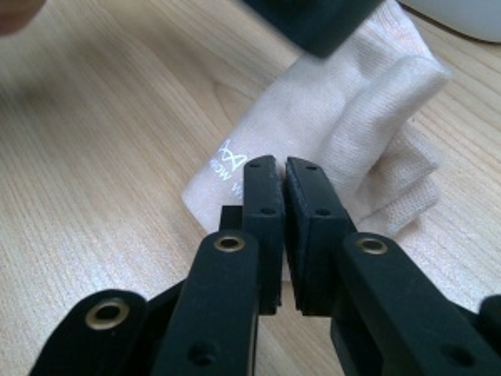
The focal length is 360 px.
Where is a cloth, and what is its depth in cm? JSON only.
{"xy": [328, 116], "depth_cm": 9.5}
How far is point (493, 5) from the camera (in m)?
0.140
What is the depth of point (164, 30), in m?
0.186
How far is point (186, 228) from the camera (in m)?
0.130
